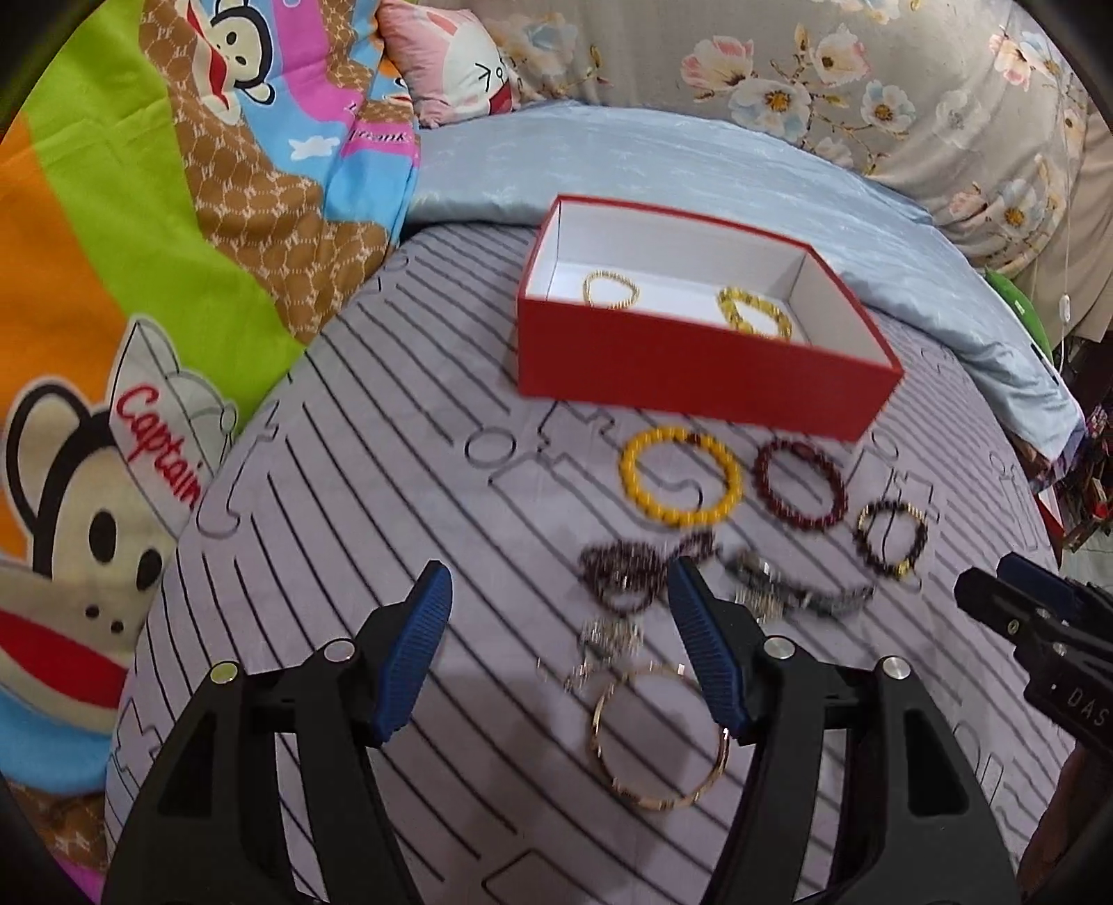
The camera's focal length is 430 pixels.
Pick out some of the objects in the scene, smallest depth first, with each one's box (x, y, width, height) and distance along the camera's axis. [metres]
1. silver jewelry piece: [561, 618, 82, 74], 0.162 m
2. silver jewelry piece: [725, 549, 149, 76], 0.175 m
3. dark beaded necklace: [579, 529, 137, 88], 0.176 m
4. gold bracelet: [619, 426, 125, 102], 0.214 m
5. dark red bead bracelet: [753, 439, 96, 93], 0.223 m
6. red and white box: [518, 196, 385, 245], 0.308 m
7. gold bracelet: [718, 287, 75, 53], 0.328 m
8. light blue blanket: [406, 102, 676, 359], 0.462 m

